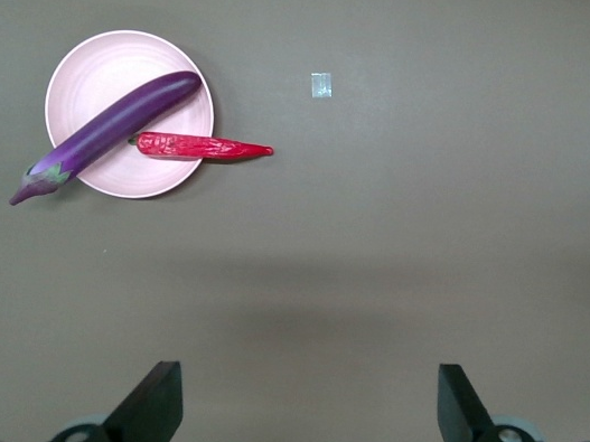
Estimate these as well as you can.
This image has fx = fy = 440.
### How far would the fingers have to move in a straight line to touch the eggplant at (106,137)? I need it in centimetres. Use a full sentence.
The eggplant at (106,137) is located 44.7 centimetres from the end effector's fingertips.

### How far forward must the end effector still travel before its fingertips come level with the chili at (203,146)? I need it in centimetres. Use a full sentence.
Moving straight along its axis, the tool tip reaches the level of the chili at (203,146) after 36.2 centimetres.

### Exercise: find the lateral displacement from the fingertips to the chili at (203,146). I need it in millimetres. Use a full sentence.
The arm's lateral step to align the jaws with the chili at (203,146) is 152 millimetres left.

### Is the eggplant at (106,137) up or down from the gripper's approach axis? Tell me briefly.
Go up.

